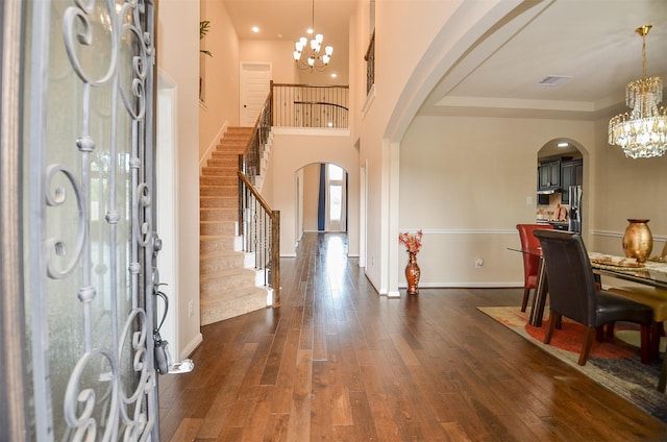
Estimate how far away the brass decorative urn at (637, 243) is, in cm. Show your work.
Endpoints: (639, 218), (639, 262)
True span ~ 39.0 cm
Apparent span = 262 - 218 = 44 px
Focal length ~ 320 px
Distance = focal length * true span / apparent span = 320 * 39.0 / 44 = 283.6 cm
